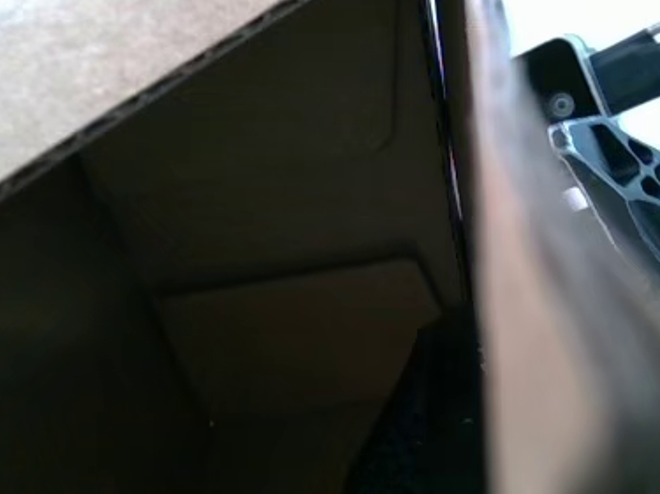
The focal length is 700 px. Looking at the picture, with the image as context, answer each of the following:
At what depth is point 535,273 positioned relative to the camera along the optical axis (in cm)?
5.6

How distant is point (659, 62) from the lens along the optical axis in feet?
0.585

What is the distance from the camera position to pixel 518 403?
0.192ft

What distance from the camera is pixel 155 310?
153 millimetres

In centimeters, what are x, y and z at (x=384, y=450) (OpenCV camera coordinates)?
(0.5, 2.0, 6.6)

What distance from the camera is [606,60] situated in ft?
0.620

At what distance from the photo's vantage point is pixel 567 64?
0.608 ft

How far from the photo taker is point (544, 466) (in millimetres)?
53

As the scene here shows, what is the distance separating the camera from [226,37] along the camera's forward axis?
0.052 metres

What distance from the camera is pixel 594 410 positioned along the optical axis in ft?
0.151

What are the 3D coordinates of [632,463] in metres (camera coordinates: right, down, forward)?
(0.020, 0.015, 0.044)

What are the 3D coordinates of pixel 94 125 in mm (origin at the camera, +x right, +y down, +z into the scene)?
(-17, -9, 54)
